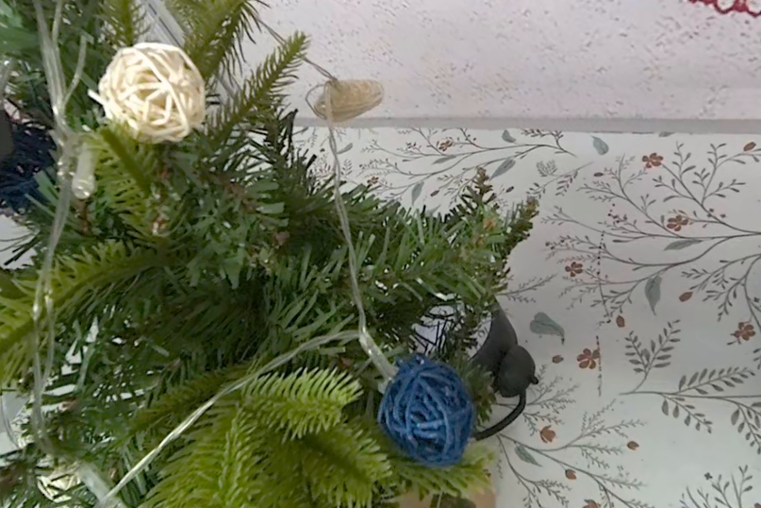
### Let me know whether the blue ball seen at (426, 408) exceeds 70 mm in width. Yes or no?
No

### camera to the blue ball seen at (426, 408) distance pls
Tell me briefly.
The blue ball seen at (426, 408) sits about 195 mm away.

